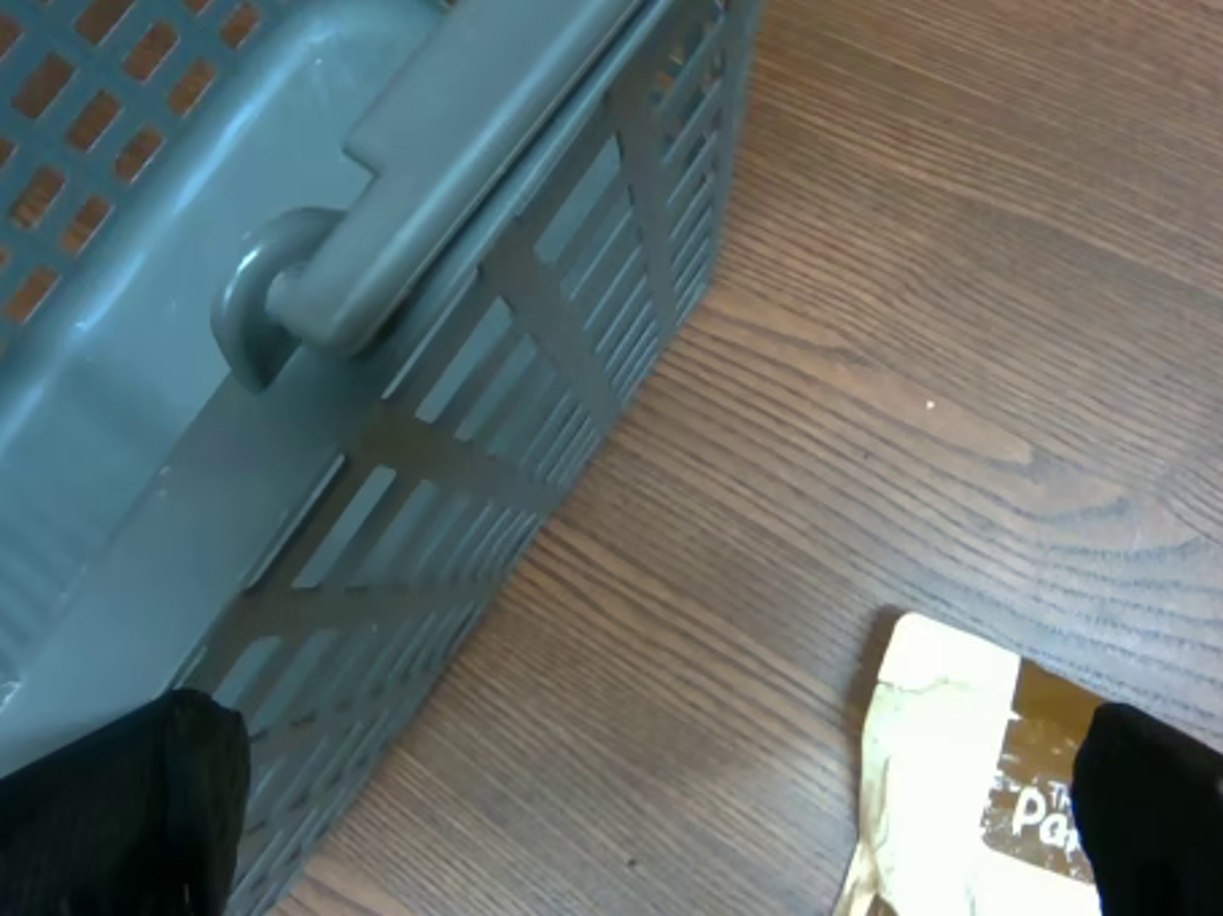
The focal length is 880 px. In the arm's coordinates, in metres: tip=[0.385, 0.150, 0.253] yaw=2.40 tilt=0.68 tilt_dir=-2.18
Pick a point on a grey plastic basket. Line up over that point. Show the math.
Grey plastic basket: pixel (87, 138)
Spot straight below the gripper: (718, 659)
Error right in the image ≈ -0.248 m
Error up in the image ≈ 0.201 m
Image right, in the arm's axes = (cos(yaw), sin(yaw)) = (cos(2.40), sin(2.40)) = (-0.737, 0.675)
Image up, in the arm's axes = (-sin(yaw), cos(yaw)) = (-0.675, -0.737)
Move = error right · image right + error up · image up = -0.248 · (-0.737, 0.675) + 0.201 · (-0.675, -0.737) = (0.047, -0.316) m
Target = tip + move = (0.385, 0.150) + (0.047, -0.316) = (0.432, -0.166) m
Distance to move = √(0.047² + (-0.316)²) = 0.319 m
Lined up before moving (within 0.02 m)? 0.319 ≥ 0.02, so no
